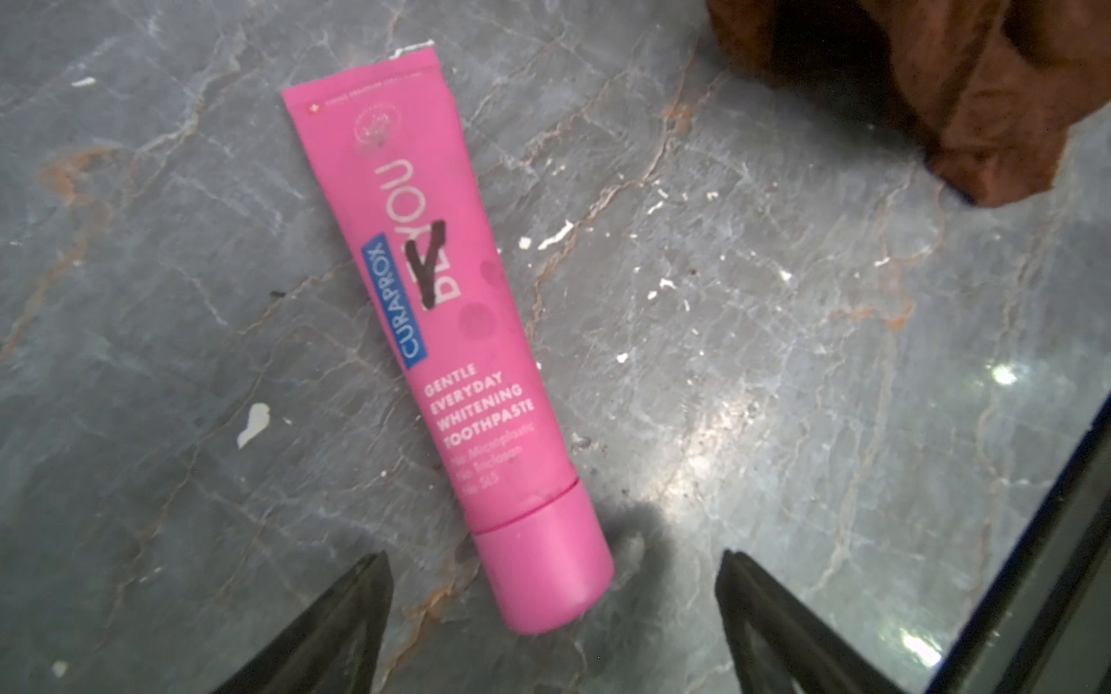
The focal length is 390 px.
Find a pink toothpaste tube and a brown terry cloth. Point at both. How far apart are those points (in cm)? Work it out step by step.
Pink toothpaste tube: at (376, 119), depth ~ 10.1 cm
Brown terry cloth: at (1001, 68), depth ~ 10.6 cm
Gap in the image plane ~ 16.9 cm
Depth gap = 10.6 - 10.1 = 0.5 cm
Straight-line distance = sqrt(gap in the image plane**2 + depth gap**2) = sqrt(16.9**2 + 0.5**2) = 16.9 cm
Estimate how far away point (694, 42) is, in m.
0.141
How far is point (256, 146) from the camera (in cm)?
11.5
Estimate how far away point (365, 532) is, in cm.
10.4
